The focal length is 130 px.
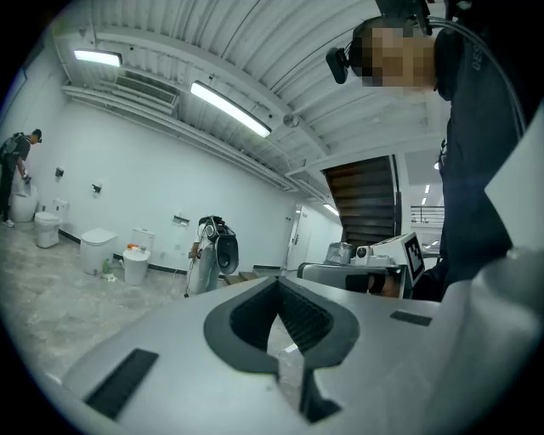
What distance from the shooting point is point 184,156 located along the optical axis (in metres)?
2.087

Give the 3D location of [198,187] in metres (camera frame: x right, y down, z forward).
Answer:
(-1.502, -0.563, 2.299)

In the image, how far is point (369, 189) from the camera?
2.187 metres

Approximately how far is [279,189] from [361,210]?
218.5 cm

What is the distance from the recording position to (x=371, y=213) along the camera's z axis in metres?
2.447

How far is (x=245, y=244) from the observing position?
2948mm

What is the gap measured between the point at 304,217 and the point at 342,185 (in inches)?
71.37

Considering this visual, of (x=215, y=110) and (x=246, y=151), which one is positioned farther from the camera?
(x=246, y=151)

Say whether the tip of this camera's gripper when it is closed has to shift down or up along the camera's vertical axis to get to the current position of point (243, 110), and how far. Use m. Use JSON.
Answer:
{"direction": "up", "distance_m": 1.410}

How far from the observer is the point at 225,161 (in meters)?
2.624

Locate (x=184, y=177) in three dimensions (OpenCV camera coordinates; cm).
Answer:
(-172.3, -74.5, 213.1)

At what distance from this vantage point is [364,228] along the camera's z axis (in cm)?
283.4

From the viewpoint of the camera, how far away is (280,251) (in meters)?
3.622

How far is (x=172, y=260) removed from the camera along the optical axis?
78.59 inches

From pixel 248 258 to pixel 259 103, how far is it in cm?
309.2

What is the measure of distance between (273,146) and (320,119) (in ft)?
3.665

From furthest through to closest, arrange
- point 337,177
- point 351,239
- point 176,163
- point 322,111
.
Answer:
point 351,239 > point 337,177 > point 176,163 > point 322,111

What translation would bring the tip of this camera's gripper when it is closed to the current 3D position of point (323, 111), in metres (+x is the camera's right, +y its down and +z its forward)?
(0.667, -1.491, 1.314)

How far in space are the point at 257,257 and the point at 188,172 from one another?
2479 mm

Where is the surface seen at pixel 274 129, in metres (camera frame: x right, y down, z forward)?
(-0.006, -1.476, 1.957)

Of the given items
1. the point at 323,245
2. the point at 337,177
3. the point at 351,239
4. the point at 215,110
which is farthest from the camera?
the point at 323,245

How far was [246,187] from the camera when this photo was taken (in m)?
2.960

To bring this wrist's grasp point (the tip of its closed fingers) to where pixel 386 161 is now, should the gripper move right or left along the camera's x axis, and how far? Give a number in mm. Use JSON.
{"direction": "right", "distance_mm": 1820}

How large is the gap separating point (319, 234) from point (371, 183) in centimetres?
294.5

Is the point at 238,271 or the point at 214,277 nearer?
the point at 214,277

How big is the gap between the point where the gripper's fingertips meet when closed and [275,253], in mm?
3562
